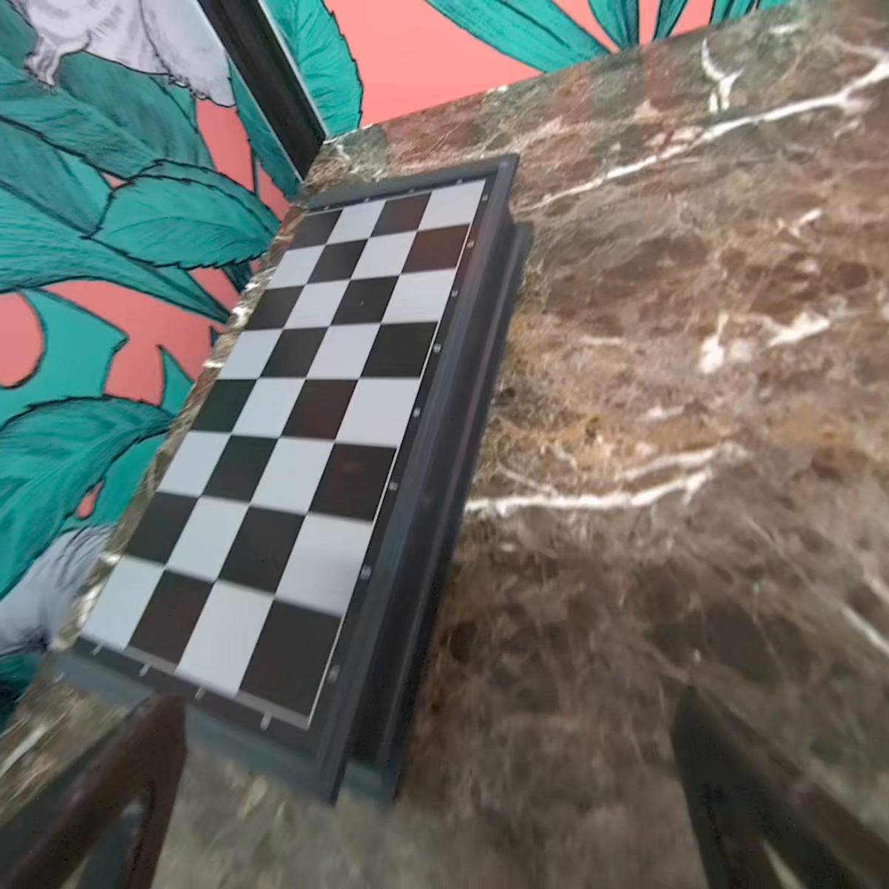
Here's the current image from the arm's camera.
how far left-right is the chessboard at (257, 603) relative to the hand 53 mm to the left
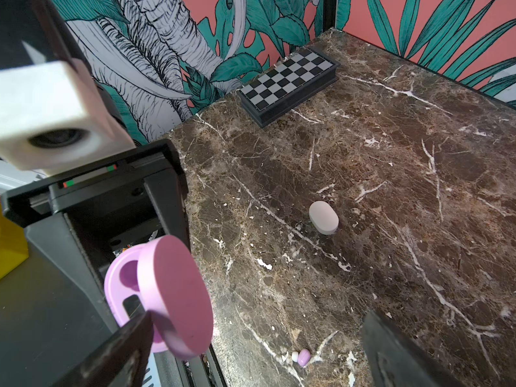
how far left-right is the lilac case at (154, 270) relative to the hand 46 mm to the left
